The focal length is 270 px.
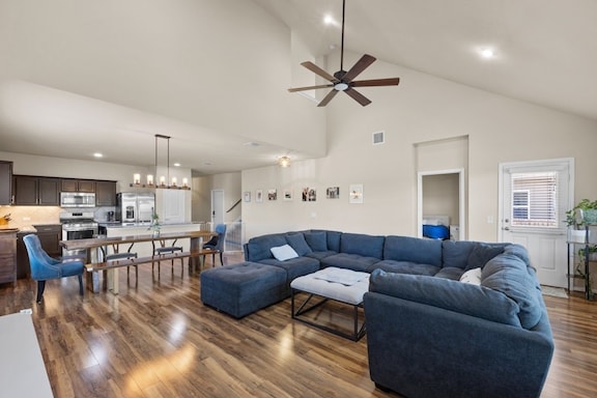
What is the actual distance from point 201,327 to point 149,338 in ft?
1.77

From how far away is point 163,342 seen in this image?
284 centimetres

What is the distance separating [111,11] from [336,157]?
17.5 ft

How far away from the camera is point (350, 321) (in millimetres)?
3356

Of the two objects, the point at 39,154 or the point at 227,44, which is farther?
the point at 39,154

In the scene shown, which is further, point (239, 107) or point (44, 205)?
point (44, 205)

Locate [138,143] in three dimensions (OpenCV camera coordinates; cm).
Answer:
(-325, -112, 557)

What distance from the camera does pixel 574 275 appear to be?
4.46 meters

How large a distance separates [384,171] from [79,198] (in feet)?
26.5

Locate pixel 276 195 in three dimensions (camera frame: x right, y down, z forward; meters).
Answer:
(-0.72, -0.11, 8.79)

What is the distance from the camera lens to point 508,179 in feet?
16.5

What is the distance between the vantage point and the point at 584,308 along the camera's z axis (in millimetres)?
3770

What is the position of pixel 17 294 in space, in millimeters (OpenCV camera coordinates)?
(-4475, 1529, 4313)

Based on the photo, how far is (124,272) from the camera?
19.1ft

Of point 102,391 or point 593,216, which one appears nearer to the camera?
point 102,391

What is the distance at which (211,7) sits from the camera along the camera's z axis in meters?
4.67

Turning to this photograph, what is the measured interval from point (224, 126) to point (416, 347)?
13.9 feet

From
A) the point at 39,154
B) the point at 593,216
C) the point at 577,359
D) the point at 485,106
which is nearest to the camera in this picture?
the point at 577,359

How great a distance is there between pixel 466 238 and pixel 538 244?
42.3 inches

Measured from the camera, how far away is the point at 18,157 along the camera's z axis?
258 inches

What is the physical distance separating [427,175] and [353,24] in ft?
12.2

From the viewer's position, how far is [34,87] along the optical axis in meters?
3.05

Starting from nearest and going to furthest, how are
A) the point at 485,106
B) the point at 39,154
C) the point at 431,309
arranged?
1. the point at 431,309
2. the point at 485,106
3. the point at 39,154
